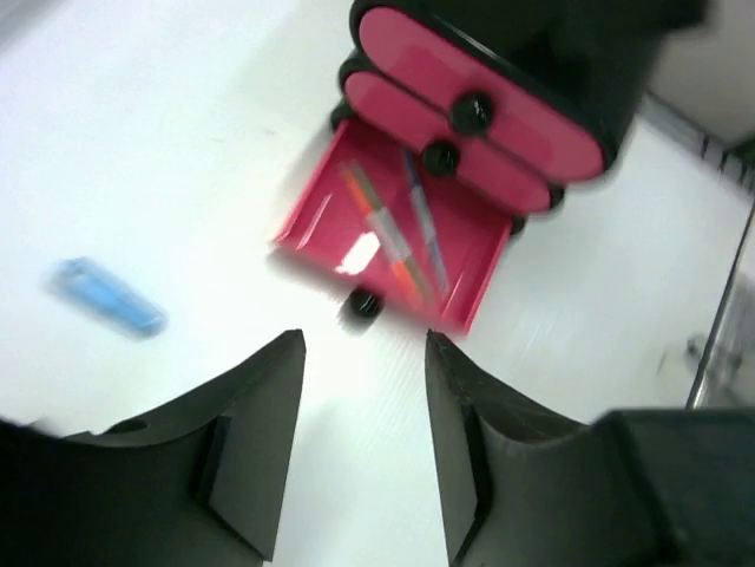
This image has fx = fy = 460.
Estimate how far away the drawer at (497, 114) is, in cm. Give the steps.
Physical span ≈ 17.8 cm
Edge pixels: (359, 27), (594, 175)
Span in pixels = sqrt((594 - 359)^2 + (175 - 27)^2) = 278 px
Distance = focal length * physical span / span in pixels = 460 * 17.8 / 278 = 29.5 cm
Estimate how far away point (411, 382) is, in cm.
39.4
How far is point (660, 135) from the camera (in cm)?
52.8
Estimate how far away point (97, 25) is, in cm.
40.2
